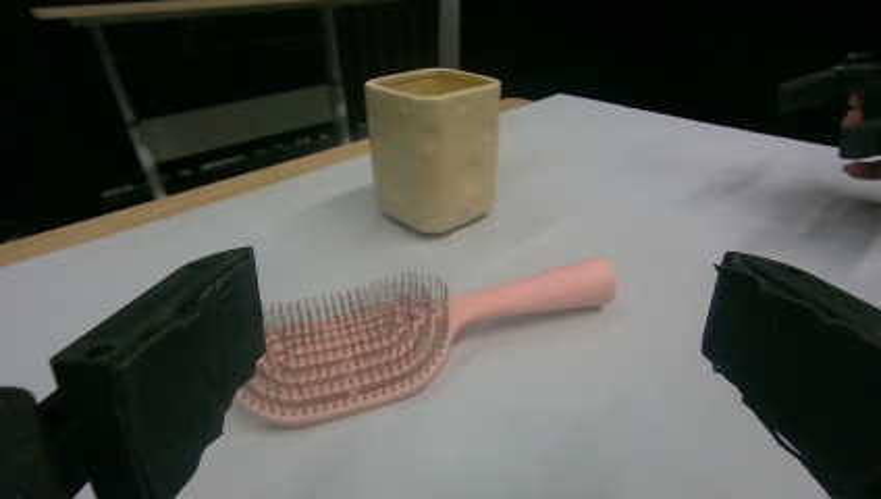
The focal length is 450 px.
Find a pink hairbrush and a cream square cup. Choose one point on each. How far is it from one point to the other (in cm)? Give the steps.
Pink hairbrush: at (395, 331), depth ≈ 25.1 cm
Cream square cup: at (433, 148), depth ≈ 31.7 cm
Offset in the image plane ≈ 11.8 cm
Depth offset = 31.7 - 25.1 = 6.6 cm
Straight-line distance = √(offset in the image plane² + depth offset²) = √(11.8² + 6.6²) = 13.5 cm
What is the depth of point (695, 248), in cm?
34.6
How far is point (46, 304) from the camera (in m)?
0.297
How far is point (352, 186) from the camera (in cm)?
45.1
